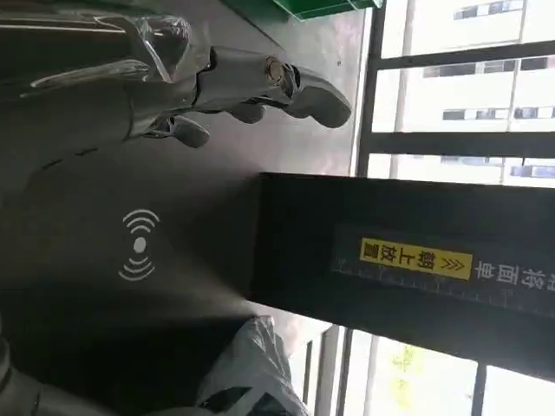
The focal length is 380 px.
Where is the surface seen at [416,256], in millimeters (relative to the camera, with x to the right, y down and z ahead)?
(114, 40, 317)

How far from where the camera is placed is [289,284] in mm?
367

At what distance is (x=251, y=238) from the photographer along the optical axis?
38.1 cm

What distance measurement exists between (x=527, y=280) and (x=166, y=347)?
0.897 ft

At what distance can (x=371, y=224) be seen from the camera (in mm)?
335

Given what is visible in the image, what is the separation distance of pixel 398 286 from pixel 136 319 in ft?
0.691

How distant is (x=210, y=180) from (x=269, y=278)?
12.1 cm

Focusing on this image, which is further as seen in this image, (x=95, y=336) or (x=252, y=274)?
(x=252, y=274)

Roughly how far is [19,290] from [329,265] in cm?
24.4

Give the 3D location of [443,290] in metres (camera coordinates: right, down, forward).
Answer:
(0.131, 0.066, 0.307)

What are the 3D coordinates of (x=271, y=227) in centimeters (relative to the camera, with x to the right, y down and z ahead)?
(-0.6, 2.0, 37.9)

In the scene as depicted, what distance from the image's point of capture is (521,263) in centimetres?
28.5

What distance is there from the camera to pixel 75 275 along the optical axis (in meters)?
0.217

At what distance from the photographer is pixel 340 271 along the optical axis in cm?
34.5

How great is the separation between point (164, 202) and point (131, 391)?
0.138 meters

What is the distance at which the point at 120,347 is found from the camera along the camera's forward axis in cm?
25.0

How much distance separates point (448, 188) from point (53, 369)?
1.002 ft

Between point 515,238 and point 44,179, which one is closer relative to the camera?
point 44,179

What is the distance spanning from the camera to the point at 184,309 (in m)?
0.304

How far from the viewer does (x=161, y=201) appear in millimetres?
273

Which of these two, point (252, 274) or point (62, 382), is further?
point (252, 274)
